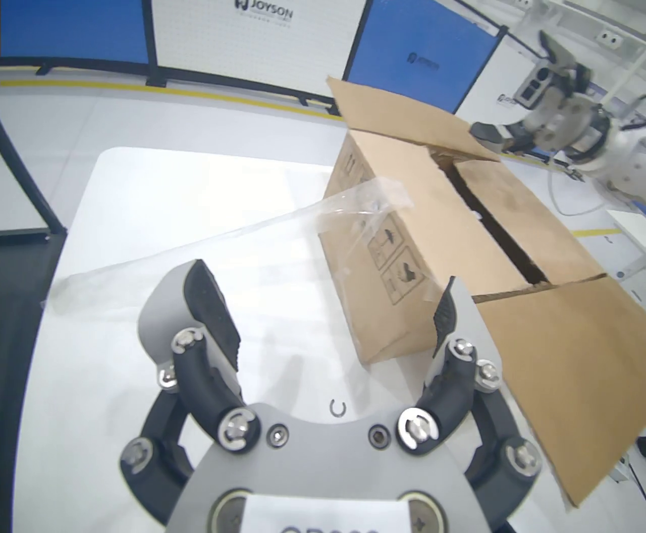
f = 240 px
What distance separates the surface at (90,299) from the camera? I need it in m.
Somewhere near 0.238 metres.

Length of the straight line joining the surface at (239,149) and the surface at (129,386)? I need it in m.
Close to 1.626 metres.

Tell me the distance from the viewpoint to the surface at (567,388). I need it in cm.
That's 14.0 centimetres.

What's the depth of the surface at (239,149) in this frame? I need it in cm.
Depth: 152.9 centimetres.

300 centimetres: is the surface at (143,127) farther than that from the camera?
no

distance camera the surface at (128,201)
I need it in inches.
Its depth is about 12.7 inches.

